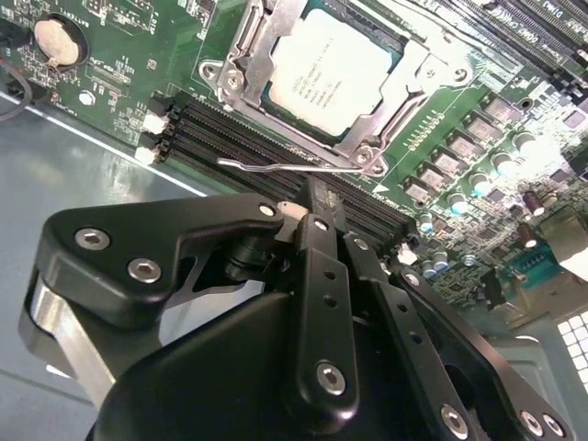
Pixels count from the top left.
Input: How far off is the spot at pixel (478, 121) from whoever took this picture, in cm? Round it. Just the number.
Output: 16
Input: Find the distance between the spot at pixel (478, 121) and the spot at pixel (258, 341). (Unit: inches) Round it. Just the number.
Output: 5
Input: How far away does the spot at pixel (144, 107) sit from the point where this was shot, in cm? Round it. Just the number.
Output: 19
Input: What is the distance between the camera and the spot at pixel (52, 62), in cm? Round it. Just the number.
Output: 17
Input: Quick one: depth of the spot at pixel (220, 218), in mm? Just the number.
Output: 100
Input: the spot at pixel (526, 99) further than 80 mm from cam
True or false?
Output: true
